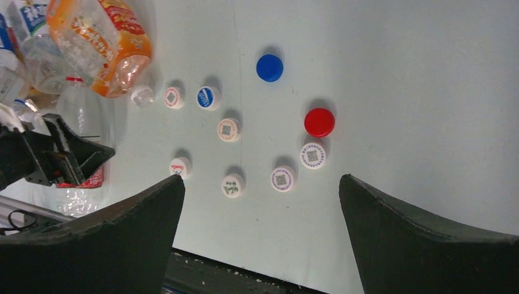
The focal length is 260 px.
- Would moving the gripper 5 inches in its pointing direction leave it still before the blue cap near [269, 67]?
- yep
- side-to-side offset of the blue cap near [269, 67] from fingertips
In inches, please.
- right 0.4 inches
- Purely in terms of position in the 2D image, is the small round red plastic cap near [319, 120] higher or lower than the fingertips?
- higher
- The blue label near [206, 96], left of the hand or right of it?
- left
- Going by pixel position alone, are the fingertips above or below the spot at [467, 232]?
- above
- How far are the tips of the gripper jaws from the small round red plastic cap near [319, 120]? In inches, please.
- 6.0 inches
